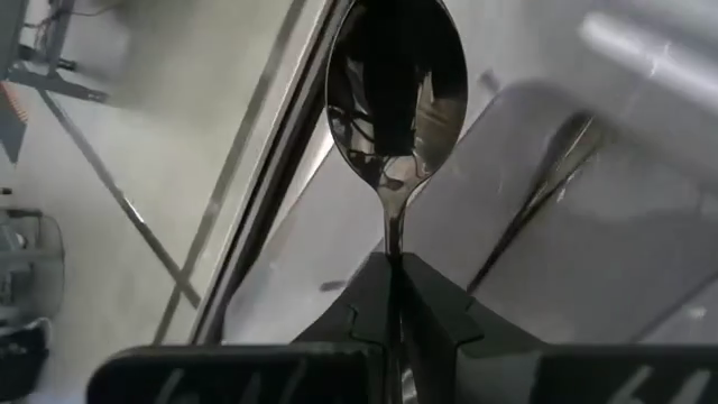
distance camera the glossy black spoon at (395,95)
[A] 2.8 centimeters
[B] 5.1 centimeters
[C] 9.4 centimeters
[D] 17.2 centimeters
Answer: [C]
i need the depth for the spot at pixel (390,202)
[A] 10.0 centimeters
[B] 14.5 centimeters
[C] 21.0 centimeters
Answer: [A]
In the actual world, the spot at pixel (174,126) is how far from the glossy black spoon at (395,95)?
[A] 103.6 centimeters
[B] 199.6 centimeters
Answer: [B]
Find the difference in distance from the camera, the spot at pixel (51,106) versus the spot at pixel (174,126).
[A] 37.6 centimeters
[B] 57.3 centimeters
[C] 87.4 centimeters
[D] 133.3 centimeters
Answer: [C]
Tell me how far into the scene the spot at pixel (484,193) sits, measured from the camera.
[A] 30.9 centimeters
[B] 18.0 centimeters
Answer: [B]
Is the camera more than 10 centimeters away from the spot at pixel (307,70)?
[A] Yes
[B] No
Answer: [A]
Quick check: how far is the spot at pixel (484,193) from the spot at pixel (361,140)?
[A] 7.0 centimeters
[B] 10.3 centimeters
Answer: [B]
